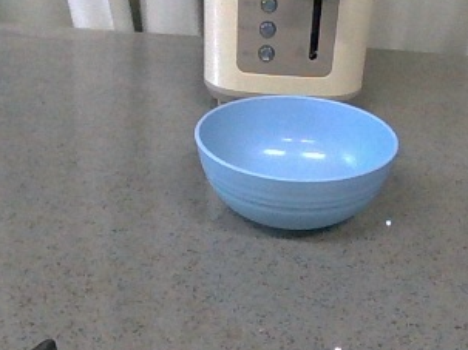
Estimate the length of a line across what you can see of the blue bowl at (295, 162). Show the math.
Physical span ≈ 12.0 cm
Opposite edges: (201, 162), (391, 162)
Apparent span = 391 - 201 = 190 px
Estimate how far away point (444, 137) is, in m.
0.56
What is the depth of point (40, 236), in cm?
39.9
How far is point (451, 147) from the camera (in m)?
0.54
